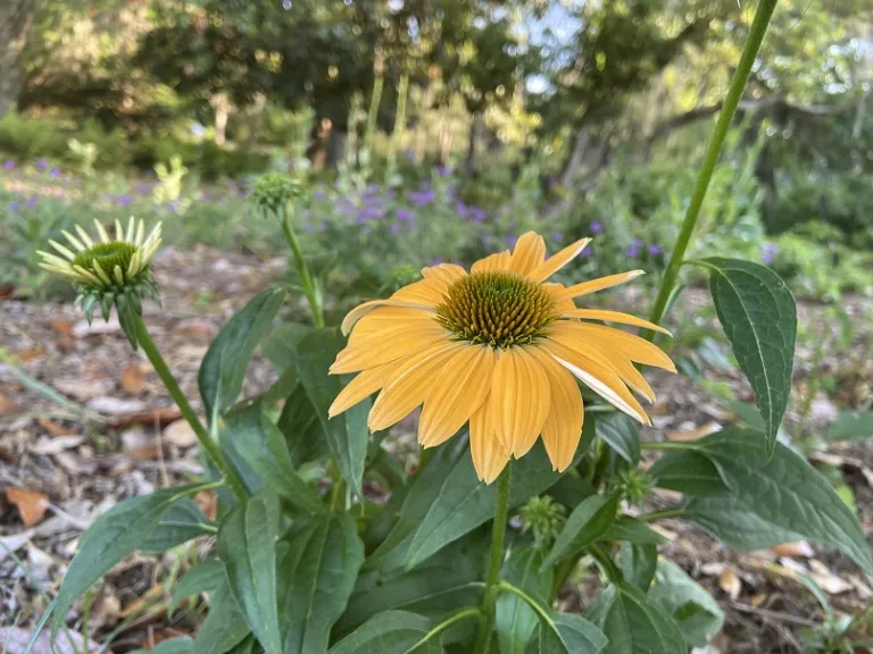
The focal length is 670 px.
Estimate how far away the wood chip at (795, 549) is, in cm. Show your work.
Opposite edges: (772, 547), (813, 549)
Real span ~ 2.3 cm
Span in the image = sqrt((813 - 772)**2 + (549 - 547)**2) = 41 px
Distance from the camera = focal length * real span / span in the image = 670 * 2.3 / 41 = 37.6 cm
